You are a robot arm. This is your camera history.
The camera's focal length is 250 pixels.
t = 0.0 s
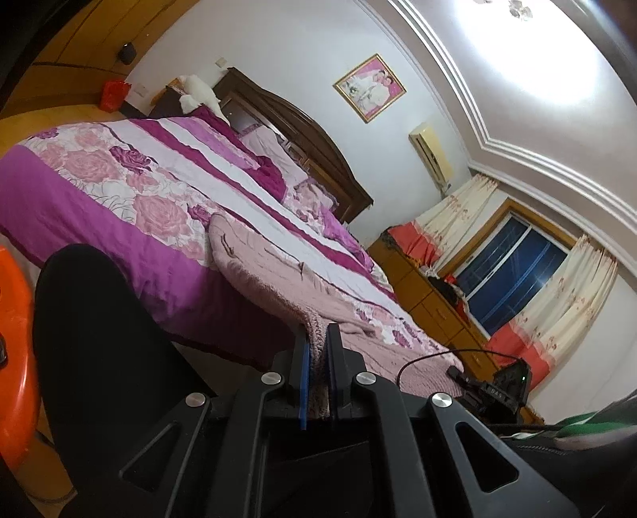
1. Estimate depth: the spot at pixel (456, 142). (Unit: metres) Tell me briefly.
Roughly 2.47 metres from the viewpoint.
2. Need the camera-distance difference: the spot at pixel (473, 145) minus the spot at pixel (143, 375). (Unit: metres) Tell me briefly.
The spot at pixel (473, 145) is 2.18 metres farther back.
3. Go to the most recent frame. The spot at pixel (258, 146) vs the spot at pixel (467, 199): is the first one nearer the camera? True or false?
true
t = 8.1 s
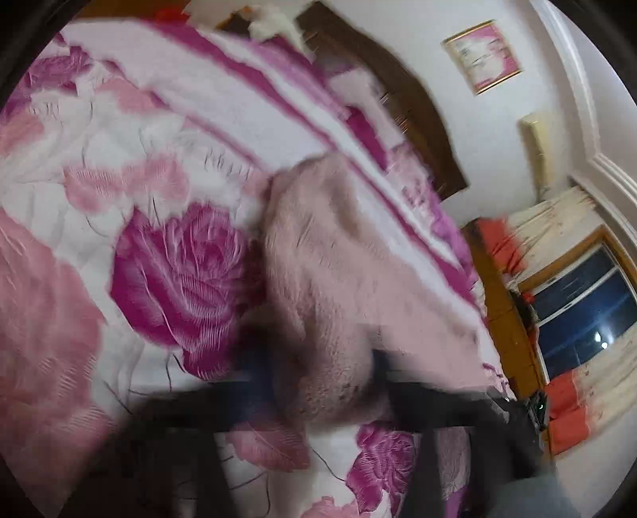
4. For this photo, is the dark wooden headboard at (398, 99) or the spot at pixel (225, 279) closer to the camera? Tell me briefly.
Looks like the spot at pixel (225, 279).
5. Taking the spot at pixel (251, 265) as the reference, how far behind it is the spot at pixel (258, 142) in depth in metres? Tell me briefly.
Around 0.08 metres deeper.
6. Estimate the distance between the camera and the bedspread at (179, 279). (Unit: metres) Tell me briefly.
Somewhere near 0.09 metres.
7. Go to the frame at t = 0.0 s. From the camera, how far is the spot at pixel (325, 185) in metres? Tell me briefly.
Maybe 2.36 metres.
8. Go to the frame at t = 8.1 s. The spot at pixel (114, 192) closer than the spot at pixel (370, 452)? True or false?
true
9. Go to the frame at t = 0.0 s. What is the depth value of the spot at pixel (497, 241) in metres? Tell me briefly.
About 2.31 metres from the camera.
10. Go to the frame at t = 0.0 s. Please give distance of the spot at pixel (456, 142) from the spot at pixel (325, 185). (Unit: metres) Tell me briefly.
Straight line: 1.88 metres.
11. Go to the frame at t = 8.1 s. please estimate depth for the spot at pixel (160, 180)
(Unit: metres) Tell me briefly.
Looks like 0.10 metres.
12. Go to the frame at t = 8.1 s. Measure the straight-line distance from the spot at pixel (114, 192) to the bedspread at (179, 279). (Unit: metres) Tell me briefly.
Just about 0.05 metres.
